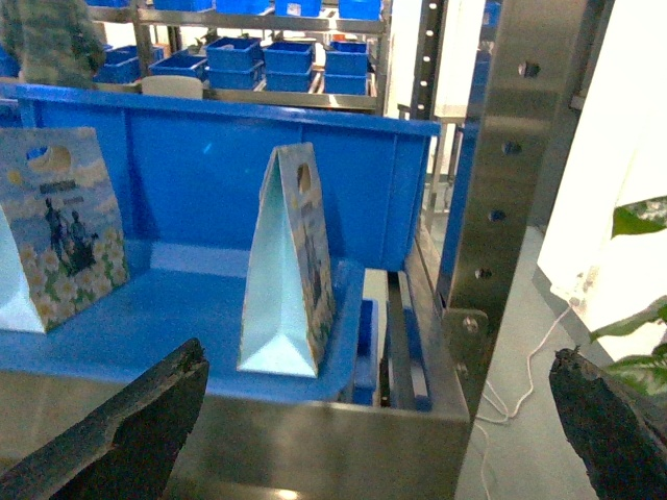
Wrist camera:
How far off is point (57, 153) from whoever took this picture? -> That's 34.3 cm.
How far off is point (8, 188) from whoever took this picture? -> That's 29.6 cm.
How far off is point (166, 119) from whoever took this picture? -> That's 43.0 cm.
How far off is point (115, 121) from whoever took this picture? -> That's 43.4 cm.
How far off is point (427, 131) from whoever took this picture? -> That's 42.2 cm.
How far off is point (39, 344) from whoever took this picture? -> That's 30.8 cm.
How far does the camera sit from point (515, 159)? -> Maybe 29.2 cm.
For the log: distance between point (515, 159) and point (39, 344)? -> 37.2 cm or so.
